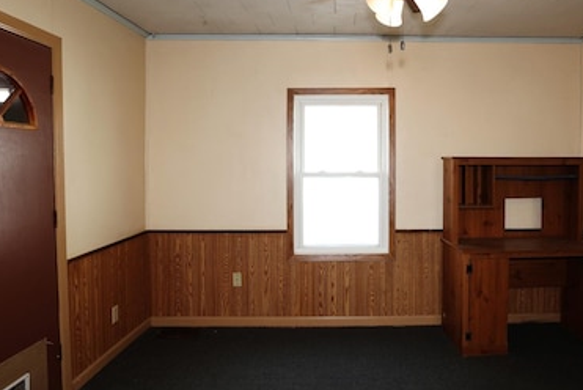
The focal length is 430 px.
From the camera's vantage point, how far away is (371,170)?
152 inches

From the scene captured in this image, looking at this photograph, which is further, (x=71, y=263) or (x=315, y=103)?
(x=315, y=103)

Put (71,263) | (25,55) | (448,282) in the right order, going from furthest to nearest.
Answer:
(448,282)
(71,263)
(25,55)

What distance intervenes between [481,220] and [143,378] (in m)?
2.92

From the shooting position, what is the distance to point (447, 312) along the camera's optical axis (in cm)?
365

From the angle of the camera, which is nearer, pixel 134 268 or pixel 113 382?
pixel 113 382

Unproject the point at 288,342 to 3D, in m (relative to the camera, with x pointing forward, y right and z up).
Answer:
(3.66, 0.00, -1.21)

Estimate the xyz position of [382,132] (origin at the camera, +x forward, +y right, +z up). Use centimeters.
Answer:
(381, 85, 57)

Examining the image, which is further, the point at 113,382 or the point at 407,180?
the point at 407,180

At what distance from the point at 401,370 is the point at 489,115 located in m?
2.30

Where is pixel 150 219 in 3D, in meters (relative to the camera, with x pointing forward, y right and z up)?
(4.06, -1.23, -0.21)

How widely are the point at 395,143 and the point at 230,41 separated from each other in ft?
5.67

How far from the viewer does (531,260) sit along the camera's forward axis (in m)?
3.55

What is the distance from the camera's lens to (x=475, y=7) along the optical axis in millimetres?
2887

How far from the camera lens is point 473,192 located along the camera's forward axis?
11.9 feet

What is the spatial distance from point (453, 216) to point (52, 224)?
2.84 meters

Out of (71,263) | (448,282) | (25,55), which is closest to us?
(25,55)

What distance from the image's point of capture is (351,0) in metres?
2.90

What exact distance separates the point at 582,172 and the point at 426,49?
169 cm

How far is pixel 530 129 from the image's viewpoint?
3.67 m

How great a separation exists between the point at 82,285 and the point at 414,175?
8.86ft

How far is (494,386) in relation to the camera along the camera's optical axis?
280 cm

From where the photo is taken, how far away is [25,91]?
8.25ft
